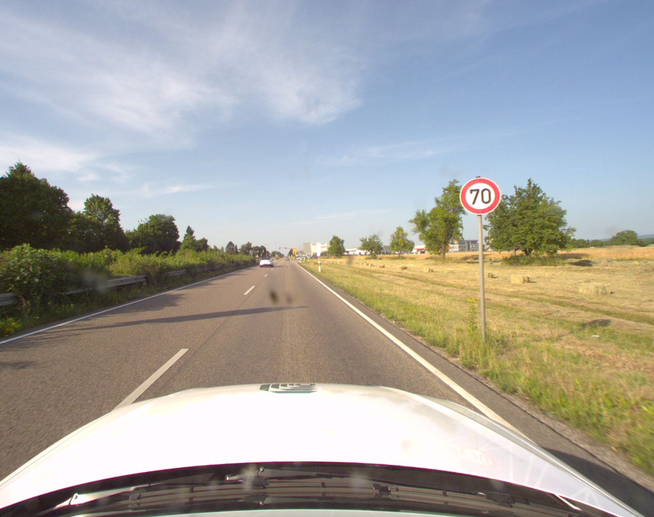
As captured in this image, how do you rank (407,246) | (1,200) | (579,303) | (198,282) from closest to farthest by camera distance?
(579,303) → (198,282) → (1,200) → (407,246)

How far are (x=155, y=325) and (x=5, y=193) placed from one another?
33.8m

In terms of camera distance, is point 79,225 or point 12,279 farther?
point 79,225

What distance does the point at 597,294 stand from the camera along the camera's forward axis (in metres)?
14.7

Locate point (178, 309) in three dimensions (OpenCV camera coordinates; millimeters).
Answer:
(-4397, 1482, 9543)

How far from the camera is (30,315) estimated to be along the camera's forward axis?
23.6 feet

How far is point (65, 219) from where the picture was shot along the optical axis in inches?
1253

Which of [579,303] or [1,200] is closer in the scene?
[579,303]

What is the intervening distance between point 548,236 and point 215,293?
1101 inches

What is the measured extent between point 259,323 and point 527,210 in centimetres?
3001

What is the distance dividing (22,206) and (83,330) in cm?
3200

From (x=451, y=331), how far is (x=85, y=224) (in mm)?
46416

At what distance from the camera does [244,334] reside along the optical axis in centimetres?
660

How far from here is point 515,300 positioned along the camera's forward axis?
1304 centimetres

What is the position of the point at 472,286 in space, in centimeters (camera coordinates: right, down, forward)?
(758, 149, 1941)

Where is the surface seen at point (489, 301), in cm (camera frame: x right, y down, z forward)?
(577, 152, 1329)

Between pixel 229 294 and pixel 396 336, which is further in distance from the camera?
pixel 229 294

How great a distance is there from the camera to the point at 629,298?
13.4 metres

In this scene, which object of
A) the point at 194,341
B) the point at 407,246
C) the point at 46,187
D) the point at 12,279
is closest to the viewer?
the point at 194,341

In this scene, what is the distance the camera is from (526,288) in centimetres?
1766

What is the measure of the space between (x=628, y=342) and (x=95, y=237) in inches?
1986

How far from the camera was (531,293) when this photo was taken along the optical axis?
15569 millimetres

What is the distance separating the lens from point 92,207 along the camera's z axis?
145 feet
